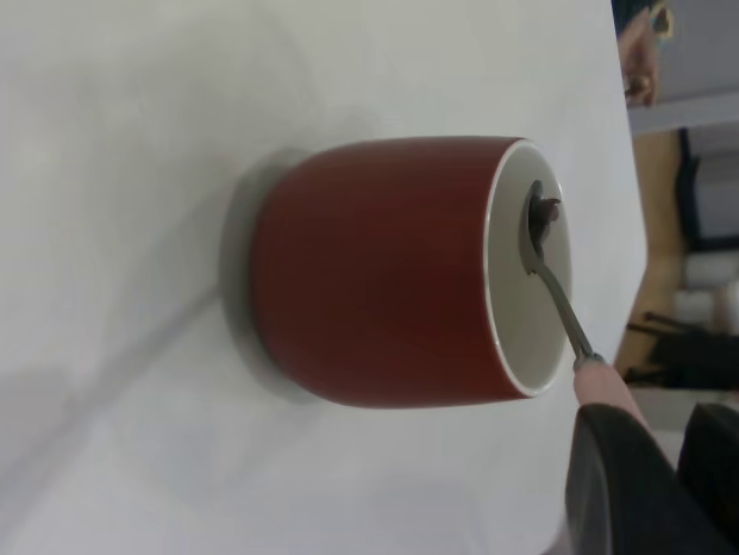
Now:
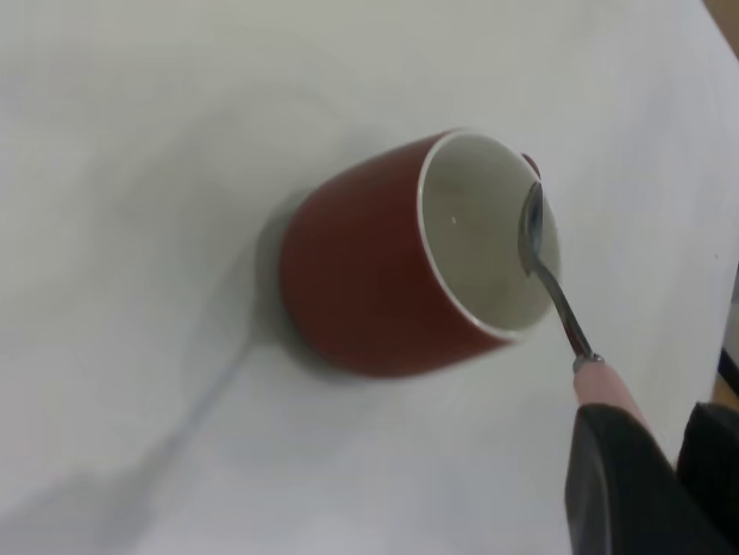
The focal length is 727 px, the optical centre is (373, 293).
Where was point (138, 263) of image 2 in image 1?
[95, 157]
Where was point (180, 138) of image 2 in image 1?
[186, 31]
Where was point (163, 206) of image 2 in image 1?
[145, 101]
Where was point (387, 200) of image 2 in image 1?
[441, 189]
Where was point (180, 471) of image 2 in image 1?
[64, 443]
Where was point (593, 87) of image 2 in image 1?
hidden
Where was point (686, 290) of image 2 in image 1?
[565, 395]
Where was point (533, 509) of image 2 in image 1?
out of view
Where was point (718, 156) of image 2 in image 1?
[610, 280]
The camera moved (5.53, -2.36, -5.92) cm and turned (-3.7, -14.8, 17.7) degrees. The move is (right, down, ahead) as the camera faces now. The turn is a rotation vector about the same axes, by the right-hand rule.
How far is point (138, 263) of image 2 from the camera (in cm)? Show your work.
In image 1: (95, 157)
Lens distortion: small
Without the rotation = (95, 157) rotated by (3.7, 14.8, -17.7) degrees = (258, 178)
Parallax in x = 258 - 138 = 120 px
Pixels from centre = 258 - 373 = -115 px
Depth = (focal length × move right - pixels from centre × move ahead) / parallax = (727 × 5.53 - (-115) × (-5.92)) / 120 = (4020.31 - 680.8) / 120 = 3339.51 / 120 = 27.8 cm
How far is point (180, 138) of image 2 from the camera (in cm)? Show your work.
In image 1: (186, 31)
Lens distortion: small
Without the rotation = (186, 31) rotated by (3.7, 14.8, -17.7) degrees = (297, 30)
Parallax in x = 297 - 180 = 117 px
Pixels from centre = 297 - 373 = -76 px
Depth = (focal length × move right - pixels from centre × move ahead) / parallax = (727 × 5.53 - (-76) × (-5.92)) / 117 = (4020.31 - 449.92) / 117 = 3570.39 / 117 = 30.5 cm
